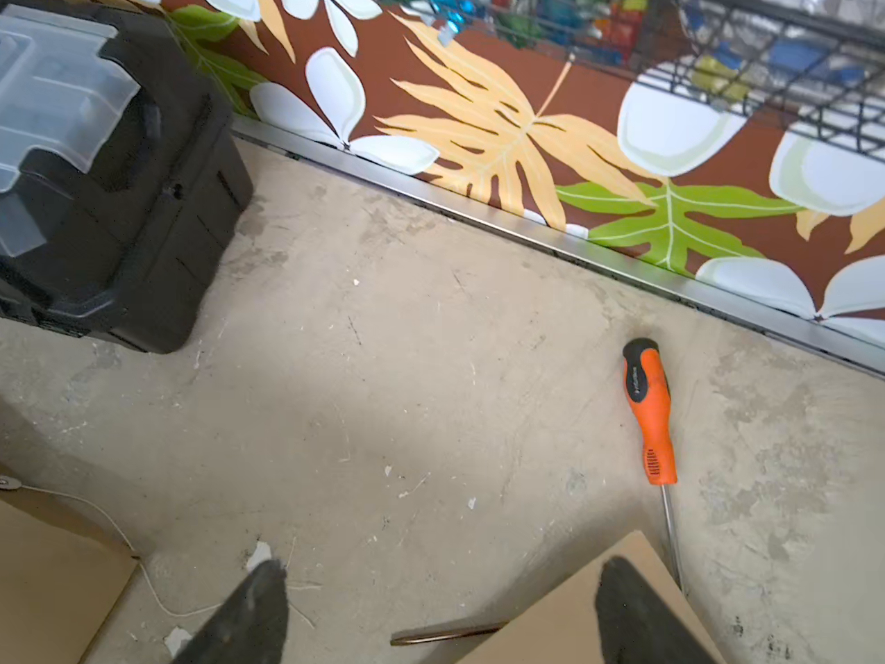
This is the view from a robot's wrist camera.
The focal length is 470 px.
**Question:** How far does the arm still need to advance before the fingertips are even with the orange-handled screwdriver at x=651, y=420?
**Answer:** about 23.7 cm

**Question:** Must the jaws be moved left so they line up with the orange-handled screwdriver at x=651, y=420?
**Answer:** no

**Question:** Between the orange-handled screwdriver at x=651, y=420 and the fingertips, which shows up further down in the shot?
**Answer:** the fingertips

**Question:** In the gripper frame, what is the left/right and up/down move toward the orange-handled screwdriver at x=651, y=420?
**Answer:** right: 16.6 cm / down: 14.5 cm

